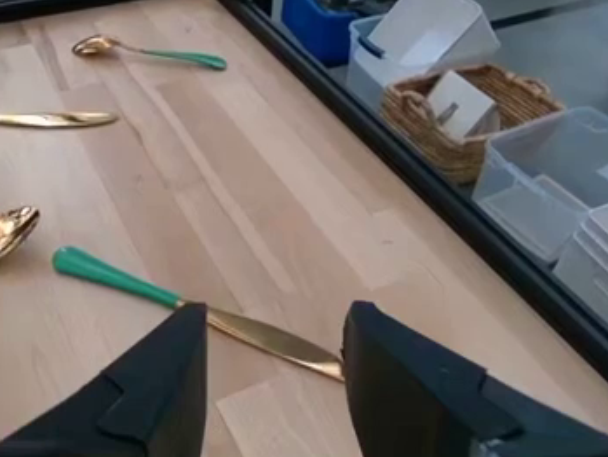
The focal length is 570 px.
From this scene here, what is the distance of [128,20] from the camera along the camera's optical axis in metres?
0.659

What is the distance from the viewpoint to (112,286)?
0.387m

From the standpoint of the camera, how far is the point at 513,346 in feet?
1.334

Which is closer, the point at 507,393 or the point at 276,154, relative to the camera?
the point at 507,393

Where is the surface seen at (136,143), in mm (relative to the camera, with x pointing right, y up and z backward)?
(-152, 77, -500)

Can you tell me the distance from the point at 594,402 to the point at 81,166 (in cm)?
41.8

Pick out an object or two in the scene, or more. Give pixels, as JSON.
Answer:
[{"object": "knife", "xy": [175, 302]}]

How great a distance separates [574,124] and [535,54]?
3.048ft

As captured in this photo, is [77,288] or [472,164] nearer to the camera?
[77,288]

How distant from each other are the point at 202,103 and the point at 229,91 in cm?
3.5

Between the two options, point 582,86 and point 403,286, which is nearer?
point 403,286

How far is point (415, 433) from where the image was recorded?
78mm

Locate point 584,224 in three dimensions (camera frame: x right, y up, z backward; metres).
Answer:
(0.678, 0.010, -1.491)

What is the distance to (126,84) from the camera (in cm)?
56.3

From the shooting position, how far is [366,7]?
2.303m

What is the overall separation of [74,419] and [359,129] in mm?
507

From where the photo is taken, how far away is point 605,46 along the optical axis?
2.901m

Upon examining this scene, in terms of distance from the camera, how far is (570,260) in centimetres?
154.3
